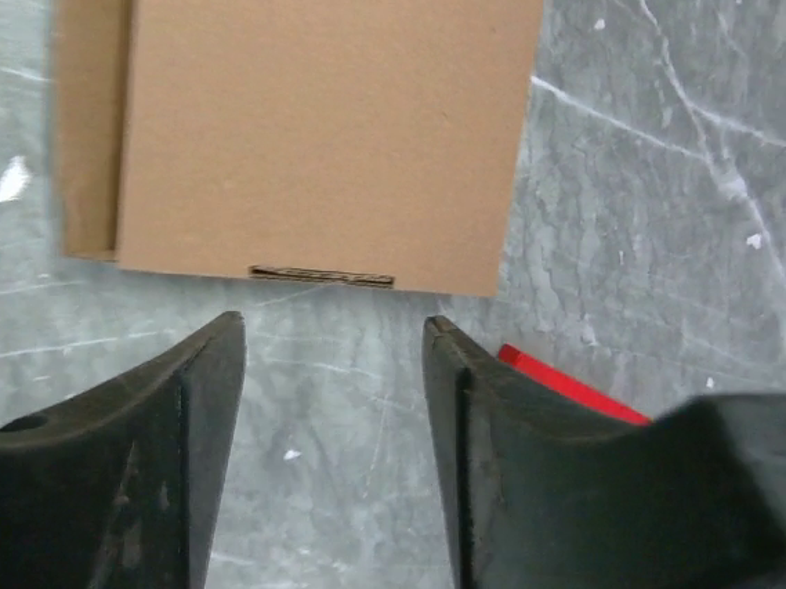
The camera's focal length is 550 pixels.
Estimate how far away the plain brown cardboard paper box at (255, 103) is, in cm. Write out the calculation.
Actual size ≈ 15.1 cm
Edge pixels: (58, 96), (522, 113)
Apparent size = √((522 - 58)² + (113 - 96)²) = 464 px
Distance from the camera = focal length · actual size / apparent size = 550 · 15.1 / 464 = 17.9 cm
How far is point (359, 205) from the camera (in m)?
0.182
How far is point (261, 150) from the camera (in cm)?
17.0
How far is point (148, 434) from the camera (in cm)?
8.2
